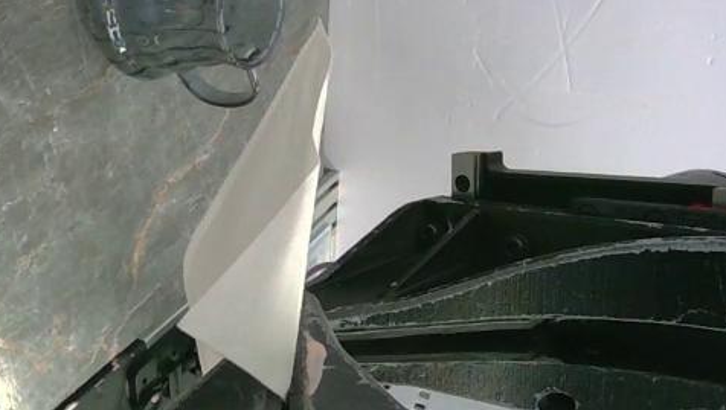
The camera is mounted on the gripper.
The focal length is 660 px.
1. Where along the depth axis is point [382, 294], counting from the camera? A rough figure will do.
7 inches
2. Camera distance of point [621, 349]? A rough figure will do.
7 inches
3. Next: point [72, 139] or point [333, 211], which is closer to the camera?
Point [72, 139]
4. I need to know which is nearer the camera, point [555, 375] or point [185, 176].
Point [555, 375]
5. How far is point [555, 377] from me, looking through this camera? A rough figure will do.
7 inches
6. how far is it point [382, 294] to point [72, 139]
A rough figure will do.
11 inches
